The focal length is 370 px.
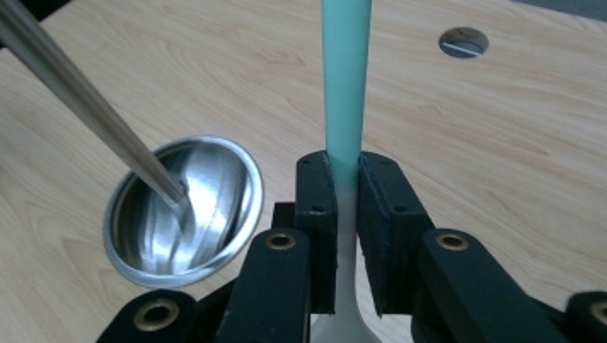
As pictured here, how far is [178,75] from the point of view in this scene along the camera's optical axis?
424 millimetres

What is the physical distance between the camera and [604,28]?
1.152 feet

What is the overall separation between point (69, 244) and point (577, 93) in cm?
47.0

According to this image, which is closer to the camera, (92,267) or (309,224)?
(309,224)

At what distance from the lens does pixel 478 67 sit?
35.4 cm

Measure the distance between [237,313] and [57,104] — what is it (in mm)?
483

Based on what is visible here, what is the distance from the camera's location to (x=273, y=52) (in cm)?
41.7

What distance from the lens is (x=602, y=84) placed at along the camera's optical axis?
31.9cm

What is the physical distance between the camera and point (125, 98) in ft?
1.377

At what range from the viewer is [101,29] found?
0.502 meters

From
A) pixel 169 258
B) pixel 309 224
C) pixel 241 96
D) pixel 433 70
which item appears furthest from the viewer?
pixel 241 96

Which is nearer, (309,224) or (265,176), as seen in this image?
(309,224)

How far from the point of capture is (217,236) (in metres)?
0.307

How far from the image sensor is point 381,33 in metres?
0.404

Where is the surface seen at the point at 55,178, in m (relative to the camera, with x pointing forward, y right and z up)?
(0.375, -0.250, -0.007)

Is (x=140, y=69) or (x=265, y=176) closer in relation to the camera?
(x=265, y=176)

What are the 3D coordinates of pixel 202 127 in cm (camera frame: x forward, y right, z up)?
(37.6, -10.3, 4.5)

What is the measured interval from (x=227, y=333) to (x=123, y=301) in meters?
0.287

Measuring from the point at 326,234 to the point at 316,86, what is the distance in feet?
1.043

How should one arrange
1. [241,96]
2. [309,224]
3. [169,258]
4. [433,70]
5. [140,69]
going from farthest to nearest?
[140,69] → [241,96] → [433,70] → [169,258] → [309,224]

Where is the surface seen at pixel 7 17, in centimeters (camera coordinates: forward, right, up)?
(16.6, -13.3, 6.9)

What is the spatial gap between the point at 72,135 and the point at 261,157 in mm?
222

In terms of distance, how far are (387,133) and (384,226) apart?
0.265 meters
